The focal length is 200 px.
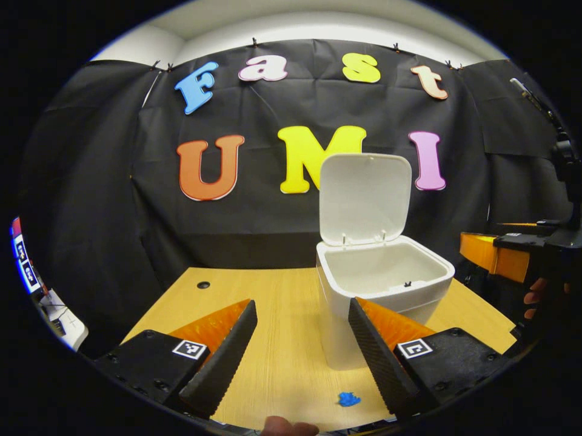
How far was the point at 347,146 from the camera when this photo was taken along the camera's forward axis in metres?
0.670

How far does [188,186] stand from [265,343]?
70.8cm

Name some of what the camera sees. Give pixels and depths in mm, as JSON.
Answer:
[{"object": "desk", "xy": [278, 357], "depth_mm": 314}]

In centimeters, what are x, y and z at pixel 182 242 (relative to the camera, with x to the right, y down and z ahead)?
(-49.2, 12.2, 77.8)

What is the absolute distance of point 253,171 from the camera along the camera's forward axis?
707mm

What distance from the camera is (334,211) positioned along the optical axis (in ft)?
1.117

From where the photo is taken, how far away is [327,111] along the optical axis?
0.641 meters

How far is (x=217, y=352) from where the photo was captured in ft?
0.222

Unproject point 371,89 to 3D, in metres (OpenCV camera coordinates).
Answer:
(0.333, -0.635, 0.611)

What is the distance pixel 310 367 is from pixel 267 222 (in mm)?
575

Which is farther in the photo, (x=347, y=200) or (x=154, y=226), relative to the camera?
(x=154, y=226)

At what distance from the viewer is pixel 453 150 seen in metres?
0.589

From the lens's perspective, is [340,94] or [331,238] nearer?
[331,238]

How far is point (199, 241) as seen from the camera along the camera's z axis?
773mm

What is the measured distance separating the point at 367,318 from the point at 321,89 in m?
0.852

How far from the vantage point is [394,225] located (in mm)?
353

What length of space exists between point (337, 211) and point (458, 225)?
2.417 ft
